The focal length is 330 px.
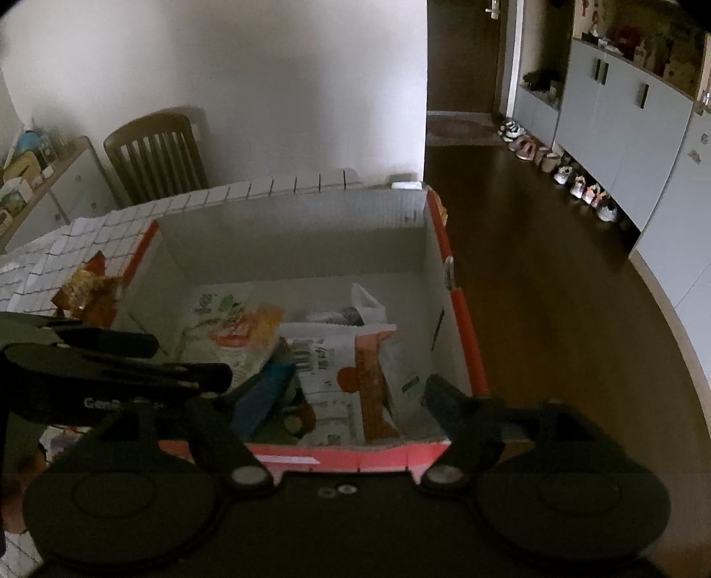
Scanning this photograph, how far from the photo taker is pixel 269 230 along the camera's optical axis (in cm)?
31.8

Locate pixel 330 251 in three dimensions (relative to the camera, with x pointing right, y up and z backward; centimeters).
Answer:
(-1.9, 5.4, -34.1)

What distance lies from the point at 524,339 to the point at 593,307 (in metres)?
0.438

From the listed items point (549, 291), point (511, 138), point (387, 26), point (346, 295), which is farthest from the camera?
point (511, 138)

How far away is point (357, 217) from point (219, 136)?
1.009 m

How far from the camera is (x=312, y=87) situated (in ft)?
3.029

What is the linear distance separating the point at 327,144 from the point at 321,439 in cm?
112.1

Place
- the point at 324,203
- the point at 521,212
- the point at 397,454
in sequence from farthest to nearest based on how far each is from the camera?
the point at 521,212
the point at 324,203
the point at 397,454

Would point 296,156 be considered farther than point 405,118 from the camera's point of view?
Yes

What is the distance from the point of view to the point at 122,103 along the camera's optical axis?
823 mm

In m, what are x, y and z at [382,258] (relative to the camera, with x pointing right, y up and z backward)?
(0.035, 0.047, -0.344)

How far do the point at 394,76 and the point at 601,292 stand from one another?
129.4cm

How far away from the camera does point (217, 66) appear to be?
813mm

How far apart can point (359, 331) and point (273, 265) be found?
0.565ft

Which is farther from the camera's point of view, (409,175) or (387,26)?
(409,175)

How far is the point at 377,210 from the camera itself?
0.980 ft

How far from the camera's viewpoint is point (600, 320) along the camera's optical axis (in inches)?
44.67

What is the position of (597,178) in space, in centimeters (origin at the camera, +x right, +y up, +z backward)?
(149.5, 75.0, -146.4)

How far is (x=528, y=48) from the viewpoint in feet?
5.647

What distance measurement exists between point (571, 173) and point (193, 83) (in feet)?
7.034

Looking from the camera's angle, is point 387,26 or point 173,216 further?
point 387,26

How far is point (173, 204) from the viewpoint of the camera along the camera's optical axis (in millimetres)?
503

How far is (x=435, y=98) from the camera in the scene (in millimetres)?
2317
